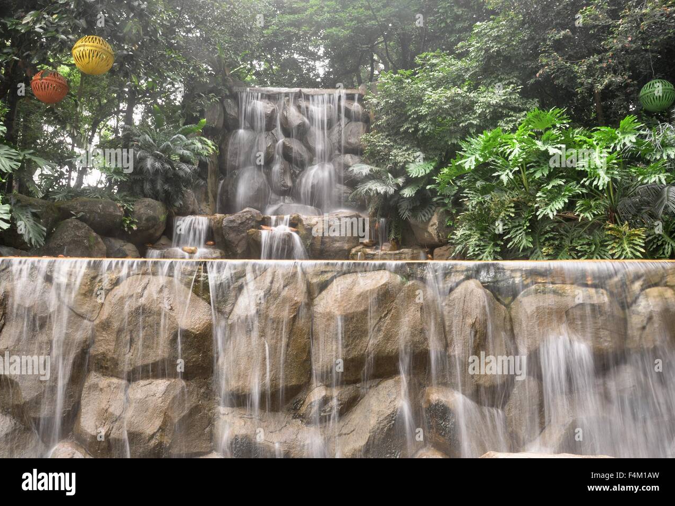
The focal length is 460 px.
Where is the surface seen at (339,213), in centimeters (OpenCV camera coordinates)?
(5, -99, 1148)

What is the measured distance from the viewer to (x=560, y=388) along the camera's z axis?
500 cm

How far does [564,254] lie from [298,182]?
8271mm

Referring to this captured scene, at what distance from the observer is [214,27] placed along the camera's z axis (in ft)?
44.5

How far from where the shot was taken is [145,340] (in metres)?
4.97

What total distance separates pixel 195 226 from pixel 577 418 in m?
8.20

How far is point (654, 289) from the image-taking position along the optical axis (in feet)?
16.9

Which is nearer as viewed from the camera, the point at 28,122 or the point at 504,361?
the point at 504,361

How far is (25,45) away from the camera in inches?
320

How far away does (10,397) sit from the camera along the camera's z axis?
16.3 feet

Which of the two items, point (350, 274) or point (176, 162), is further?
point (176, 162)

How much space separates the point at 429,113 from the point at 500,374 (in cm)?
710

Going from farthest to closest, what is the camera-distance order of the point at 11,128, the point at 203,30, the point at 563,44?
the point at 203,30
the point at 563,44
the point at 11,128

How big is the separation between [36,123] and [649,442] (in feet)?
45.2

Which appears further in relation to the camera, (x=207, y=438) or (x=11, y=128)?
(x=11, y=128)

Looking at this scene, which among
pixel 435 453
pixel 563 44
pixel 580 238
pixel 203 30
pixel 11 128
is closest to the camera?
pixel 435 453

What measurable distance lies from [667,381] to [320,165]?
10515 millimetres

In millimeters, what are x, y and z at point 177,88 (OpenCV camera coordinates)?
(-4606, -4728, 13280)

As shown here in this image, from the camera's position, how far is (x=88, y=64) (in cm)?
682

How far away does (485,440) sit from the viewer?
15.9 ft

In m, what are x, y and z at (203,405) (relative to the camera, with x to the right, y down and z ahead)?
(-1.43, 1.64, 4.95)

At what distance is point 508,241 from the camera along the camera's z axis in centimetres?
781

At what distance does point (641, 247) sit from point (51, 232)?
31.5 ft
